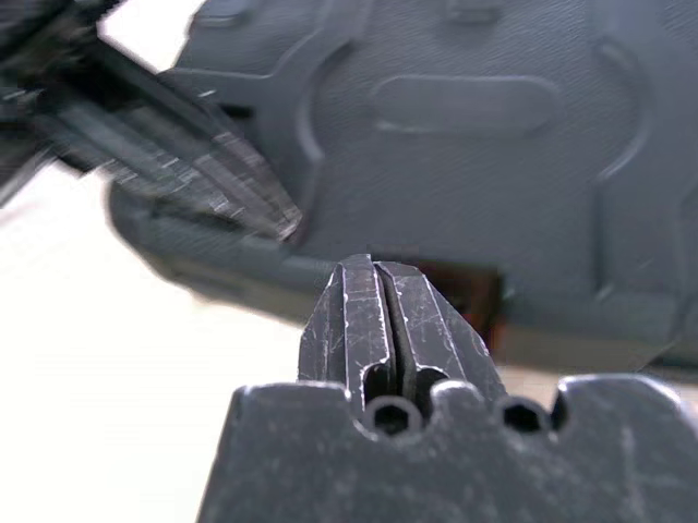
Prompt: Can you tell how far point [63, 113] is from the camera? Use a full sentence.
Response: The estimated depth of point [63, 113] from the camera is 4.7 inches.

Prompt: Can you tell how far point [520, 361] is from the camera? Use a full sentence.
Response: The estimated depth of point [520, 361] from the camera is 4.8 inches.

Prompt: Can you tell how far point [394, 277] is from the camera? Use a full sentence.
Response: The estimated depth of point [394, 277] from the camera is 3.4 inches.

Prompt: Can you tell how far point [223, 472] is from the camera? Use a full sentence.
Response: The estimated depth of point [223, 472] from the camera is 1.7 inches.

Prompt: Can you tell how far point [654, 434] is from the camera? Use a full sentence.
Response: The estimated depth of point [654, 434] from the camera is 1.8 inches.

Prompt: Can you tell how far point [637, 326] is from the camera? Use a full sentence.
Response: The estimated depth of point [637, 326] from the camera is 4.5 inches.

